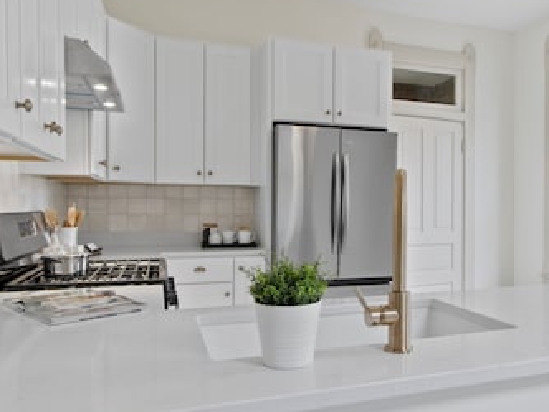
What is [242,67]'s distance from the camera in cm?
375

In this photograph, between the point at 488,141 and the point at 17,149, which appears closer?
the point at 17,149

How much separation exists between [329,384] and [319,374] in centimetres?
5

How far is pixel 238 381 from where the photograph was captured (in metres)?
0.88

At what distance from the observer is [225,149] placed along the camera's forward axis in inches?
146

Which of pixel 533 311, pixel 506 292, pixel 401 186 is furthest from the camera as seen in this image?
pixel 506 292

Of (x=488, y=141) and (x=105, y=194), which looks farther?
(x=488, y=141)

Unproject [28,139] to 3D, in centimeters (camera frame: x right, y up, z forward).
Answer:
(-62, 17, 145)

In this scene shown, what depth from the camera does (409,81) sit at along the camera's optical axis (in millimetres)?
4362

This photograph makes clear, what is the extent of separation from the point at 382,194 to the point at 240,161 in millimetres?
1035

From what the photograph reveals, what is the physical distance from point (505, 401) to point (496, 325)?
33 centimetres

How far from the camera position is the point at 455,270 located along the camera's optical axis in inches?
174

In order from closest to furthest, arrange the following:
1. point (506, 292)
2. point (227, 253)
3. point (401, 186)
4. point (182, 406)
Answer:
1. point (182, 406)
2. point (401, 186)
3. point (506, 292)
4. point (227, 253)

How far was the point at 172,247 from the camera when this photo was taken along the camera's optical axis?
381cm

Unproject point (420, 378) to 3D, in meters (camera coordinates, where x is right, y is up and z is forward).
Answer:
(0.25, -0.30, 0.87)

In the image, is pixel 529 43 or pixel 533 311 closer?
pixel 533 311

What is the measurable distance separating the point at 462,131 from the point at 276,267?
3.90 metres

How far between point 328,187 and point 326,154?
23cm

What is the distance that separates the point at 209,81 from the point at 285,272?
2.95m

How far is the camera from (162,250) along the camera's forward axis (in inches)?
142

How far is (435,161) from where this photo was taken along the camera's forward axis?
4.37 meters

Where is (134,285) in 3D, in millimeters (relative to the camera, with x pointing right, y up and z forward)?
(-523, -306, 2116)
